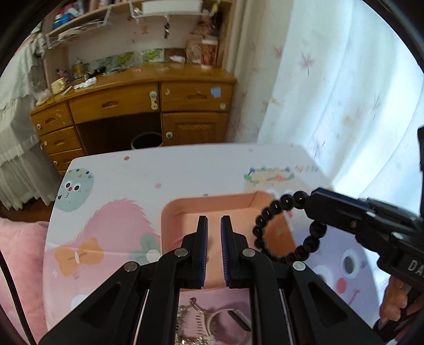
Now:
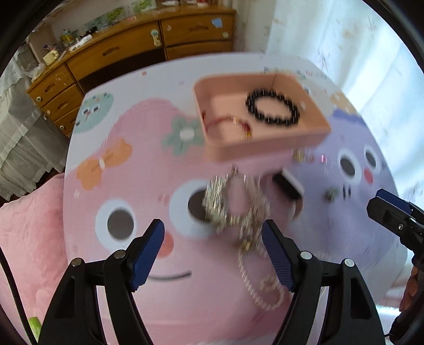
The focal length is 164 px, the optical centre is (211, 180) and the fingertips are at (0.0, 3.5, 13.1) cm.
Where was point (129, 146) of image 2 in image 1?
[101, 250]
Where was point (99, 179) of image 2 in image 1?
[74, 271]
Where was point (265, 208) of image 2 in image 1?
[211, 342]
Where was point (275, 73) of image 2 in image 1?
[256, 190]
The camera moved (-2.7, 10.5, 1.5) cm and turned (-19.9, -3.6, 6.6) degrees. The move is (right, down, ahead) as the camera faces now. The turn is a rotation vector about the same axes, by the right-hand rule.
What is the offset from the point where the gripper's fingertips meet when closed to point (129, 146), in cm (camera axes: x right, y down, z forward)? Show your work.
Match in image 1: (101, 250)
Lens distortion: too large to triangulate
Estimated depth ≈ 22.2 cm
Right of the camera ≈ -12.4 cm
Down from the camera ≈ -5.1 cm
Offset = (right, down, depth) - fingertips = (-12.4, -5.1, 22.2) - (0.0, 3.5, 13.1) = (-12.4, -8.6, 9.1) cm
Is that point where the fingertips would close? no
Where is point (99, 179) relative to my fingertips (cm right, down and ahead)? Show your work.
Match in image 1: (74, 271)
Lens distortion: too large to triangulate
Estimated depth ≈ 20.2 cm
Right of the camera ≈ -16.6 cm
Down from the camera ≈ -0.1 cm
Offset = (right, down, depth) - fingertips = (-16.6, -0.1, 20.2) - (0.0, 3.5, 13.1) = (-16.6, -3.6, 7.1) cm
Is that point where the fingertips would close? no
